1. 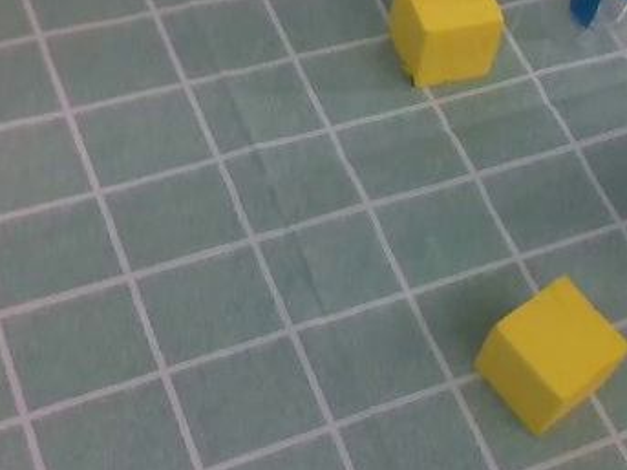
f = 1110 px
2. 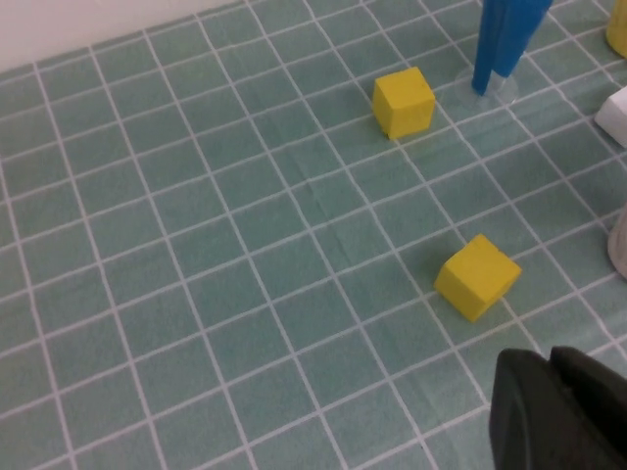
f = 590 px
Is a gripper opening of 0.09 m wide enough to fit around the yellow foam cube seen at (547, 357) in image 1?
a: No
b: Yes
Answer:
b
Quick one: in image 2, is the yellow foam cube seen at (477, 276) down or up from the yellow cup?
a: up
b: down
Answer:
b
